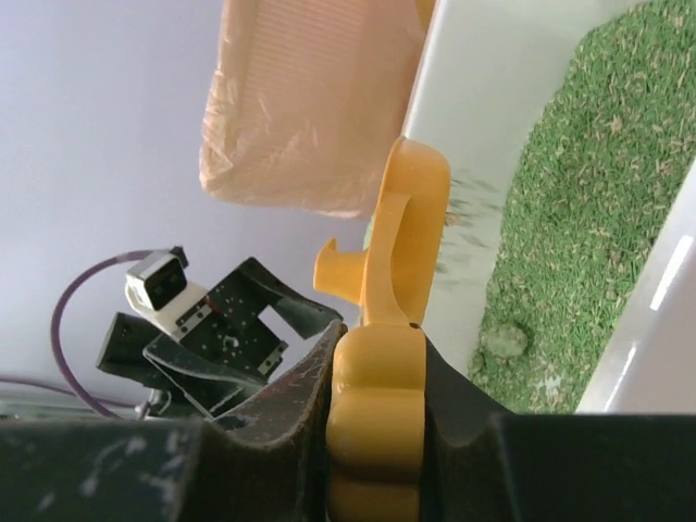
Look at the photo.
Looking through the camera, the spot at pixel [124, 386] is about 95.5cm away.
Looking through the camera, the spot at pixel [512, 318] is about 43.4cm away.
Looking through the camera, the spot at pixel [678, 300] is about 12.7cm away.
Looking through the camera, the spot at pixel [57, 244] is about 83.9cm away.
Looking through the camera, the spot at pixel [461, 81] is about 38.0cm away.
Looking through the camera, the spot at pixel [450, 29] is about 35.9cm away.
